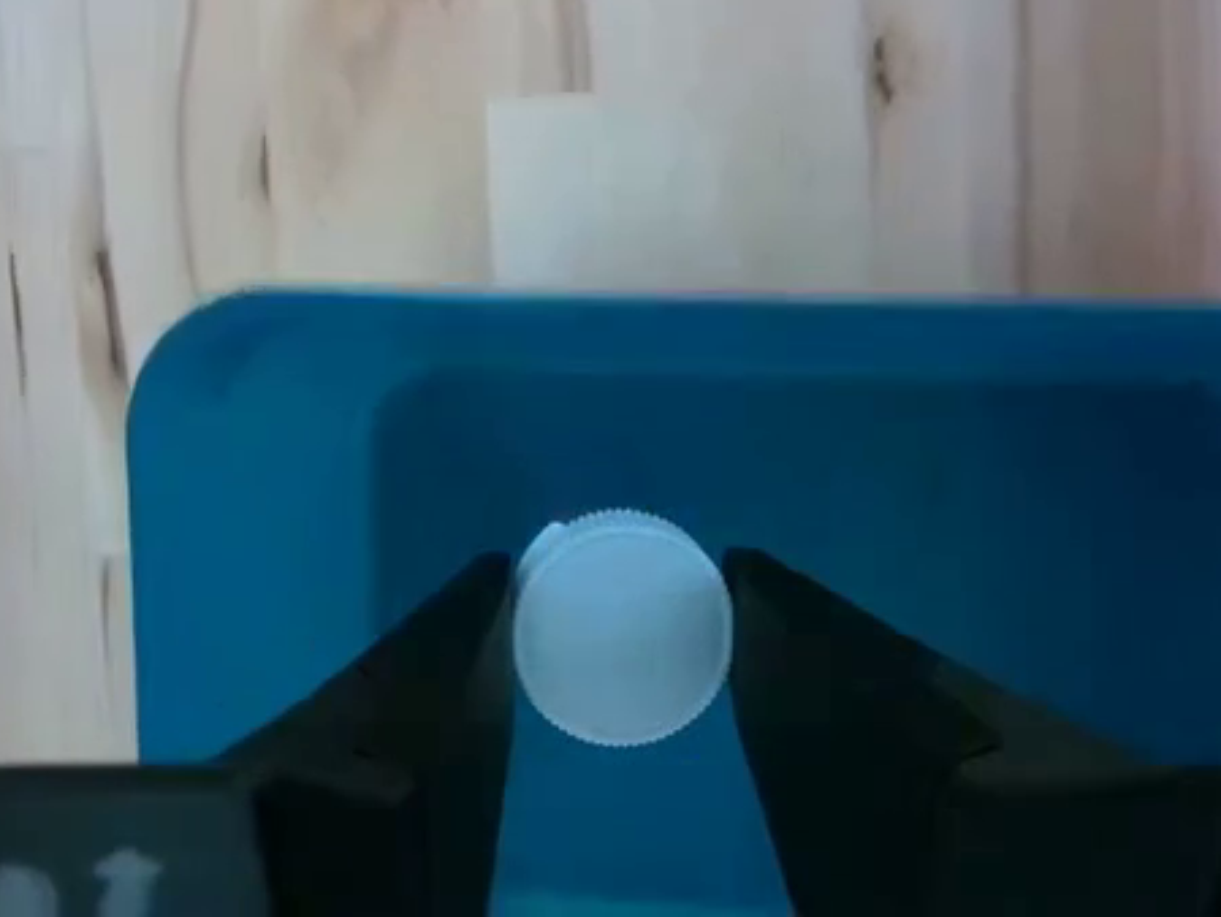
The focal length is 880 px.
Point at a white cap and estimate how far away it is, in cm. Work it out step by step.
Position in the image: (625, 603)
Edge pixels: (622, 511), (622, 744)
Apparent span = 744 − 511 = 233 px
Actual span ≈ 2.7 cm
Depth = focal length × actual span ÷ apparent span = 880 × 2.7 ÷ 233 = 10.2 cm
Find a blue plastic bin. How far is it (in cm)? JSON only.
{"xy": [1078, 481], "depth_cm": 16.0}
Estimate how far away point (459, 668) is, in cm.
7.3
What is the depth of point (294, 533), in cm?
14.0
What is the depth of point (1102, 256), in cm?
15.7
